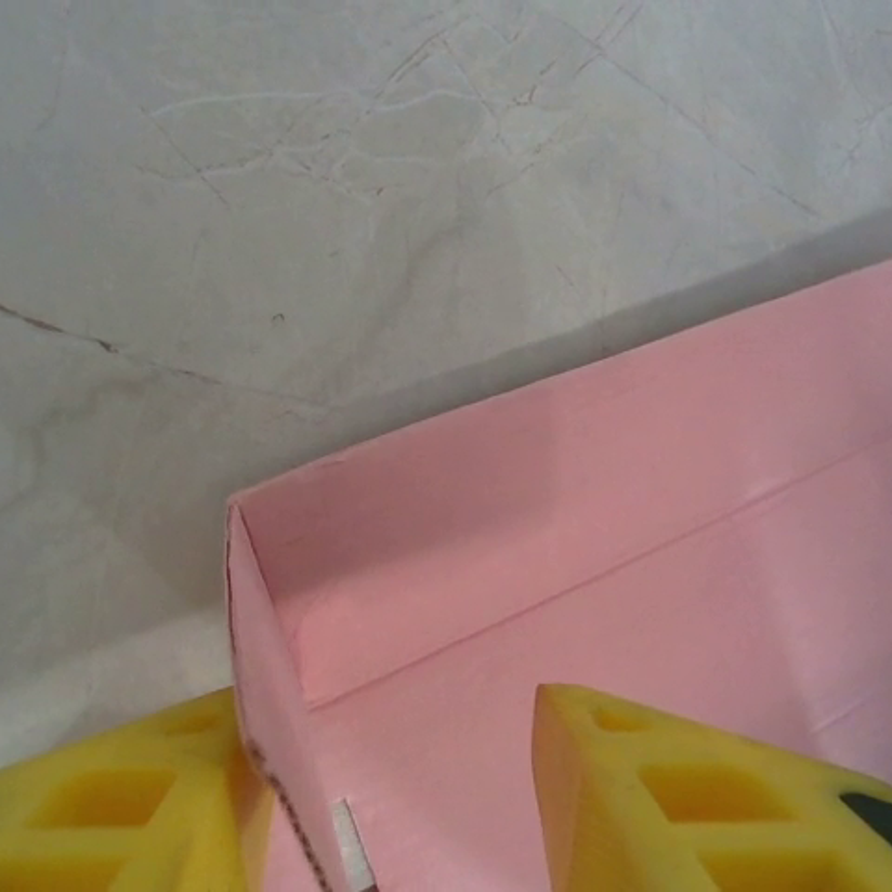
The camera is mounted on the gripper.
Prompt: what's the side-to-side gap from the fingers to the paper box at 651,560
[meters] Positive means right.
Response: 0.047

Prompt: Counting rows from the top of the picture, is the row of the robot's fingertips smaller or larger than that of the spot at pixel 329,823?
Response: smaller

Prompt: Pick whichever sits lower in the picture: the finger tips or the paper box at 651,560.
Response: the finger tips

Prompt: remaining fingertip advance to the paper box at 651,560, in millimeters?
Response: 47

